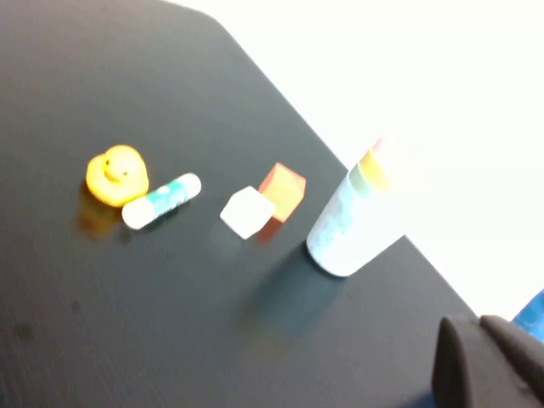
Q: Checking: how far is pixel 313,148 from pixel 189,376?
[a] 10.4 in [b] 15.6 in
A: [b] 15.6 in
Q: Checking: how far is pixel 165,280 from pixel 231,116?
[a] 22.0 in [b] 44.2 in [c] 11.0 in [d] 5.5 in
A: [c] 11.0 in
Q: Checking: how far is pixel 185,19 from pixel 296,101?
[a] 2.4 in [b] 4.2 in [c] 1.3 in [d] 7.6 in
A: [d] 7.6 in
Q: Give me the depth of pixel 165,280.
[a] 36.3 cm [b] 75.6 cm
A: [a] 36.3 cm
